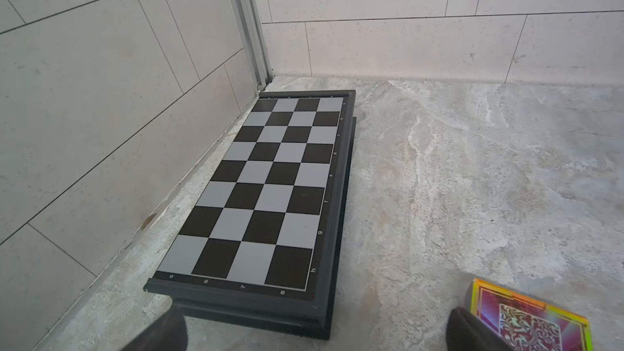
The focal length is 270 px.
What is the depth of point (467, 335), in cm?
8.2
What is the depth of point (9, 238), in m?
0.224
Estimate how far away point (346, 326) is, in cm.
18.1
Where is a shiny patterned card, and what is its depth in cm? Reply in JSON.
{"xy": [549, 335], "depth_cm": 14.9}
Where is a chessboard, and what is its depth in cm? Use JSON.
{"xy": [251, 260], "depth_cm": 18.7}
